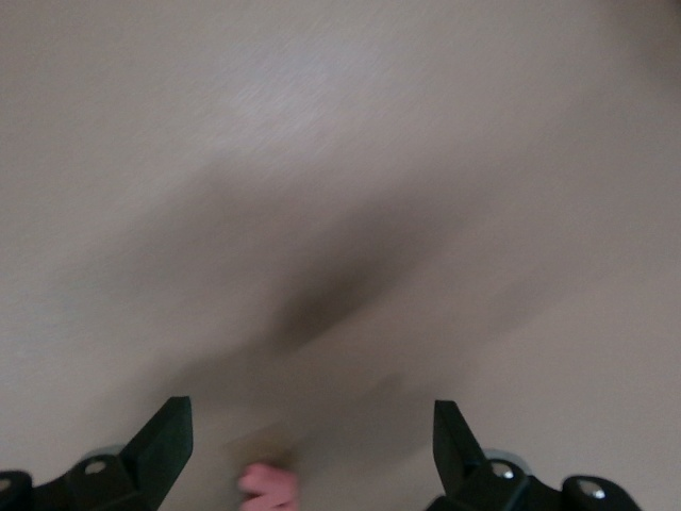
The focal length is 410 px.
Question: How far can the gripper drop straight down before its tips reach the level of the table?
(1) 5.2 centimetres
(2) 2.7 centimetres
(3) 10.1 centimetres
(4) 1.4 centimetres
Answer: (2) 2.7 centimetres

